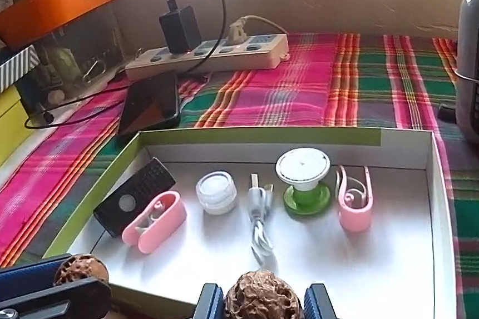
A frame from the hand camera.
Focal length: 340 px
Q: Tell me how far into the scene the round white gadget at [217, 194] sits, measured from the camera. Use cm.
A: About 23.1 cm
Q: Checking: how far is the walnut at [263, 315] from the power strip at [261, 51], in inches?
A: About 14.9 in
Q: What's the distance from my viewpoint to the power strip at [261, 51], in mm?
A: About 403 mm
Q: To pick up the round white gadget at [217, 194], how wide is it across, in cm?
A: About 2.7 cm
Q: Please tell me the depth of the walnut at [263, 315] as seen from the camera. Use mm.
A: About 104 mm
